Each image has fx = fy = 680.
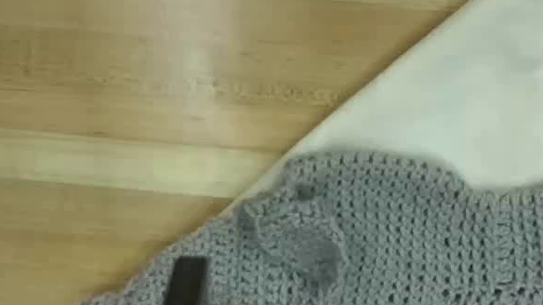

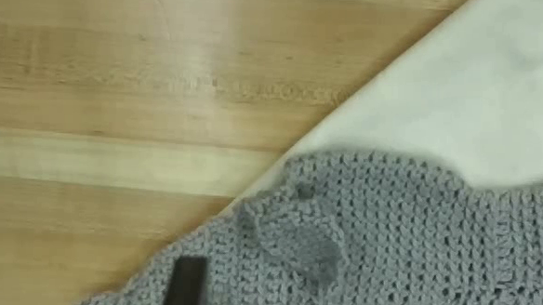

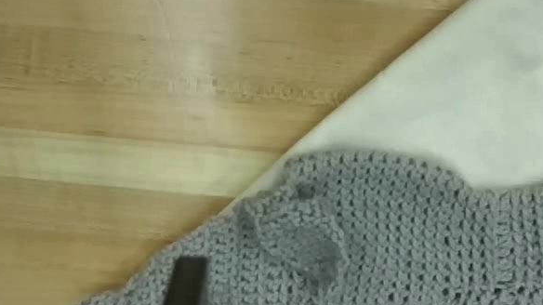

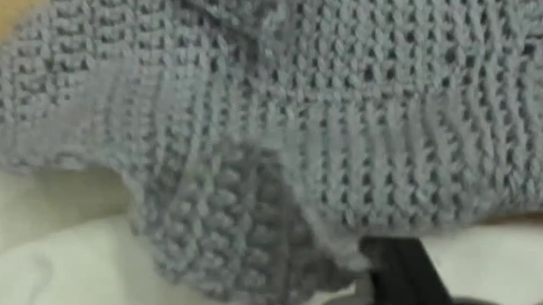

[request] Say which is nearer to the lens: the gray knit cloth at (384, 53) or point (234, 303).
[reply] point (234, 303)
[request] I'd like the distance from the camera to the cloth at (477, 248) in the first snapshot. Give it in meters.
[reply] 0.347 metres
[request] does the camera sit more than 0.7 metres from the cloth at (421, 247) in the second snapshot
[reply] no
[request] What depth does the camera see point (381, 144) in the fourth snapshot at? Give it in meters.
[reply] 0.228 metres
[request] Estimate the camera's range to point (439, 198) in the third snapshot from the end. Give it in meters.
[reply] 0.344 metres
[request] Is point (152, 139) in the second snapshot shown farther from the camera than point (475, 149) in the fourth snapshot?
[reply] yes
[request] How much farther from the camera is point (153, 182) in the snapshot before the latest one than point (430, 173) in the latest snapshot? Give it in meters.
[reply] 0.135 metres
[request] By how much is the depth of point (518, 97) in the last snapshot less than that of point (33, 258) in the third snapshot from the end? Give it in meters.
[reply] 0.132 metres
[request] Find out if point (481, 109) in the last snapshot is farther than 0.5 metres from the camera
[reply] no
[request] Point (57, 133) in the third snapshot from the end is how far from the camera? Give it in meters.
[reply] 0.351 metres
